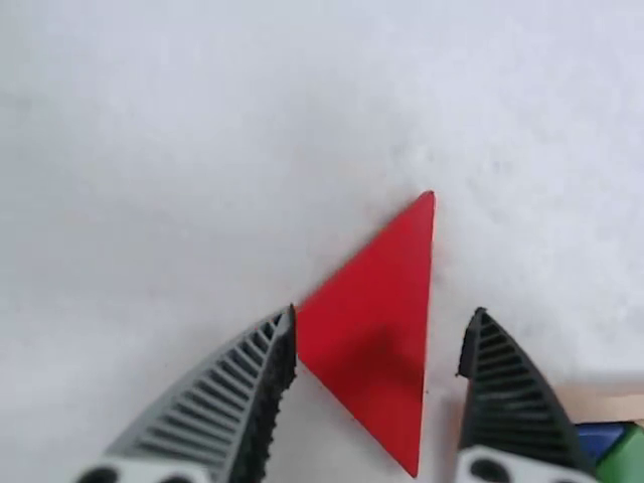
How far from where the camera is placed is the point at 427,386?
0.525 feet

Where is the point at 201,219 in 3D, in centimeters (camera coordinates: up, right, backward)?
(0.5, -3.3, -13.9)

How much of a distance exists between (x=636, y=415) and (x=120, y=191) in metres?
0.171

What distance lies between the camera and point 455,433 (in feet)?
0.532

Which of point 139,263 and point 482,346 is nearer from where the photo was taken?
point 482,346

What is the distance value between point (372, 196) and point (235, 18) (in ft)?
0.227

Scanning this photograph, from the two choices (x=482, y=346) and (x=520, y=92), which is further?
(x=520, y=92)

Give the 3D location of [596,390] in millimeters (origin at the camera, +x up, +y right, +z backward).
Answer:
(-58, 107, -172)

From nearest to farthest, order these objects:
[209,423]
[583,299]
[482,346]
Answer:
1. [209,423]
2. [482,346]
3. [583,299]

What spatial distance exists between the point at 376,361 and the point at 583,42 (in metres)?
0.123

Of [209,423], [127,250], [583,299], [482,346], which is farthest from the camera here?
[583,299]

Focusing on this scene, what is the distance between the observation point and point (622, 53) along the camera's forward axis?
151mm

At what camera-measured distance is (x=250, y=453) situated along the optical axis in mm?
88

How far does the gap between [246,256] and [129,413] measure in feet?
0.202

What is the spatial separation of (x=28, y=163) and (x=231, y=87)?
0.203ft

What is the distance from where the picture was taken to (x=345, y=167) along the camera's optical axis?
148 mm

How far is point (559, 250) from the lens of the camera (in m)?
0.163

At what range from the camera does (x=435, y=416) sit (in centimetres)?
16.1

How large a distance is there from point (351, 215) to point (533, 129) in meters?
0.069

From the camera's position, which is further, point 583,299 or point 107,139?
point 583,299

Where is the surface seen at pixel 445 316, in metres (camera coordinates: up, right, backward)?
(-0.028, 0.047, -0.159)

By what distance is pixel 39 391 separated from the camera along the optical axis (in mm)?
140

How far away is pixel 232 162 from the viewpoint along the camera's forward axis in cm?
14.1
